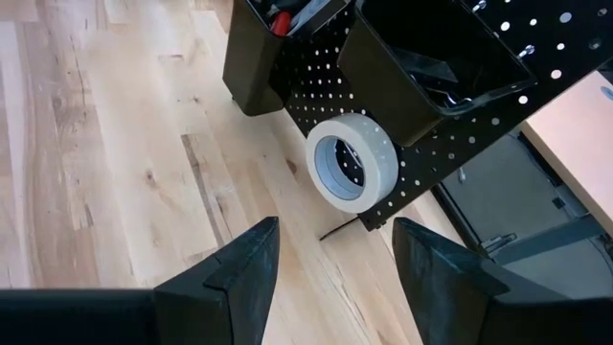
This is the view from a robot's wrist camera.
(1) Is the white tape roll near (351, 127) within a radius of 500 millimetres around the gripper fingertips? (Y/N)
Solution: Y
